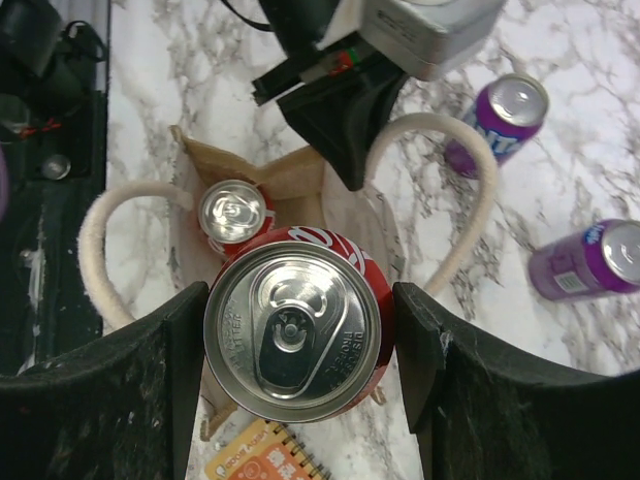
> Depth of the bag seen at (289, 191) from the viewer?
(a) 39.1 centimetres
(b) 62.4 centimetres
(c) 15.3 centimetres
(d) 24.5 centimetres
(a) 39.1 centimetres
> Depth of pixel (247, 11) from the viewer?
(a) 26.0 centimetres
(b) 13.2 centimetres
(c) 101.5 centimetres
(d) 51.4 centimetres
(d) 51.4 centimetres
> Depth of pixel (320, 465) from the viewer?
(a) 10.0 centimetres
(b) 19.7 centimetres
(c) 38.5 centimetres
(c) 38.5 centimetres
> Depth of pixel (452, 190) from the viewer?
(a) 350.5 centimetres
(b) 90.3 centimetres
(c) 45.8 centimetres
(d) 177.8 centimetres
(c) 45.8 centimetres
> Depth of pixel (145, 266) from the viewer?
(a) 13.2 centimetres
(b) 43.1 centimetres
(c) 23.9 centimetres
(b) 43.1 centimetres
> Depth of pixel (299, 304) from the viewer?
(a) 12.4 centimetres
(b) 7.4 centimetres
(a) 12.4 centimetres
